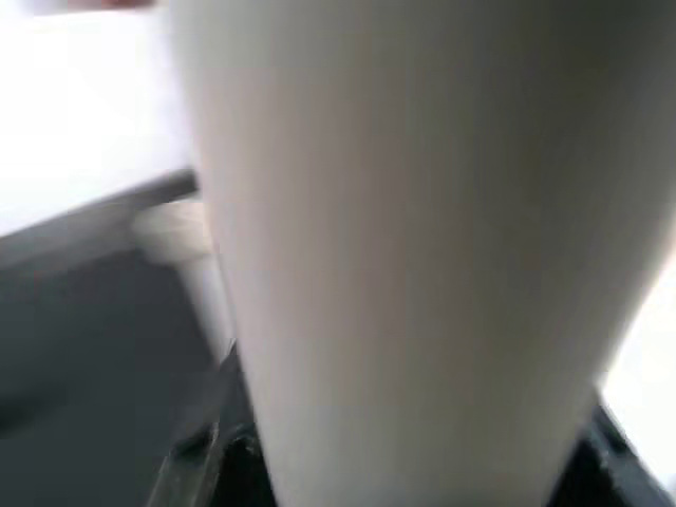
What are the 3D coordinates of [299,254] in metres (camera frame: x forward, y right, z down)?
(0.049, -0.005, 0.000)

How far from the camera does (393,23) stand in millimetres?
37

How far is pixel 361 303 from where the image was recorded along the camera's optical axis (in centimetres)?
4.9

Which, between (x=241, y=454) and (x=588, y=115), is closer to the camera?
(x=588, y=115)

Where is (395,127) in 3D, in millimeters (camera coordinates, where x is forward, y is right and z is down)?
(40, 5, -12)

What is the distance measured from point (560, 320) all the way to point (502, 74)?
0.029 meters

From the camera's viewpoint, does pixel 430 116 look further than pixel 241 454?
No

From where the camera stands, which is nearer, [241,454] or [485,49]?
[485,49]

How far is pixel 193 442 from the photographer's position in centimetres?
6.3

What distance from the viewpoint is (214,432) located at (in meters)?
0.064

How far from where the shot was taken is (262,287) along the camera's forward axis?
5.4 centimetres

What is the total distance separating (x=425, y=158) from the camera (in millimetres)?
41

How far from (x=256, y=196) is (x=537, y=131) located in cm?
3.0

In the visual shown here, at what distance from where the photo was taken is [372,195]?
1.71 inches

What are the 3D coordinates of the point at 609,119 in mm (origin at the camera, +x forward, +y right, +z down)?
(39, 25, -12)

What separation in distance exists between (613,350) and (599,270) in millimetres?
21

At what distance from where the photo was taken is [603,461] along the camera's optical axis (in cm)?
6.2

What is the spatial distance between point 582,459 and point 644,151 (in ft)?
0.159

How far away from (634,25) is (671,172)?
0.055 ft

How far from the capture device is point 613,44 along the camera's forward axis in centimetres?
3.7
